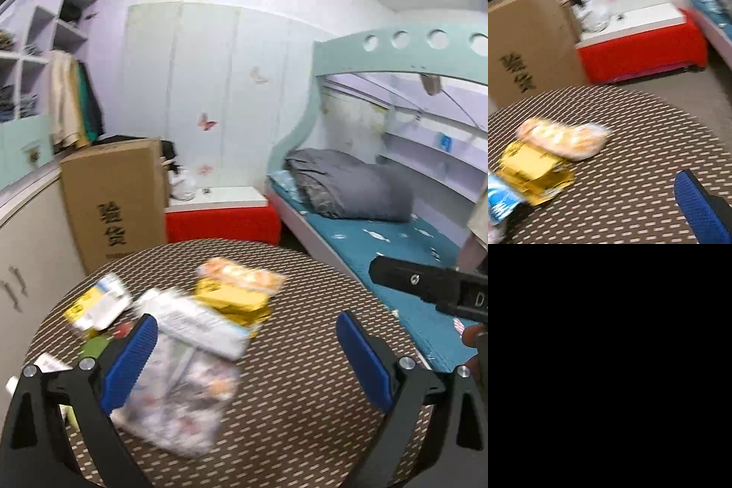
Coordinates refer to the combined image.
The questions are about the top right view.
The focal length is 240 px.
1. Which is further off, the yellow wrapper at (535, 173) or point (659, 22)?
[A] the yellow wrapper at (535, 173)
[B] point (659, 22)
[B] point (659, 22)
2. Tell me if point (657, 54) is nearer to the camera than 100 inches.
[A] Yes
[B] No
[A] Yes
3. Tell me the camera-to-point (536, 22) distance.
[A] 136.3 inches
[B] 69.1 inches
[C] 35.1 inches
[C] 35.1 inches
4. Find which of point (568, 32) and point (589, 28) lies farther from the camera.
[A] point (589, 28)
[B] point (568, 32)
[A] point (589, 28)
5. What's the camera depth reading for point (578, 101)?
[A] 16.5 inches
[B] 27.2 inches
[A] 16.5 inches
